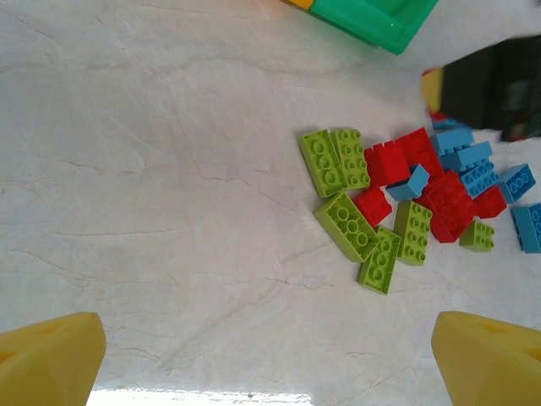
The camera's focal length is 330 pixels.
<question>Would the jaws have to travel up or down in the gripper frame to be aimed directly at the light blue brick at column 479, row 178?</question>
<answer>down</answer>
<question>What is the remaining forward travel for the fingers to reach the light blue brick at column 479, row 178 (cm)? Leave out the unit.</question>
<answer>30.8</answer>
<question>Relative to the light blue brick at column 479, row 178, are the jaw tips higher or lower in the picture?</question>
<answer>lower</answer>
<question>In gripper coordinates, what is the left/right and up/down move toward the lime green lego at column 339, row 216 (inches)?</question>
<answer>right 2.8; down 3.2</answer>
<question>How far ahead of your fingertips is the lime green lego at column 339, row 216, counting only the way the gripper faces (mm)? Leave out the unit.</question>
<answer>218</answer>
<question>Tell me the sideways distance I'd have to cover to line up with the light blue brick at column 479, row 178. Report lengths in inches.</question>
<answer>right 10.3</answer>
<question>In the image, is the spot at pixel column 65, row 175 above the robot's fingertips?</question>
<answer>yes</answer>
